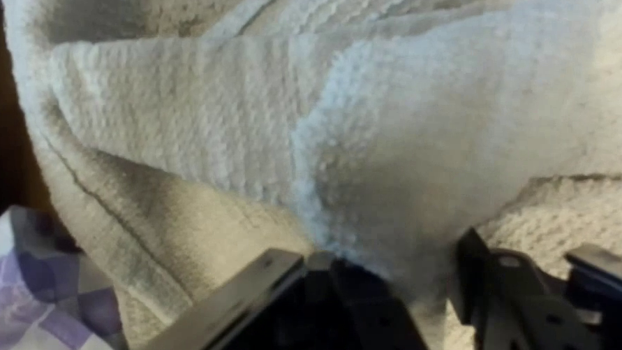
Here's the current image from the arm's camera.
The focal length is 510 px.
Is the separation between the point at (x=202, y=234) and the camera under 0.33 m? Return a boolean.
true
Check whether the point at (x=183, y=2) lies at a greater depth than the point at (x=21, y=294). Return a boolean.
true
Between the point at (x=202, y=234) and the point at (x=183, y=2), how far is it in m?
0.069 m
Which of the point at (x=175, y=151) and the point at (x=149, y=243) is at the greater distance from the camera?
the point at (x=149, y=243)
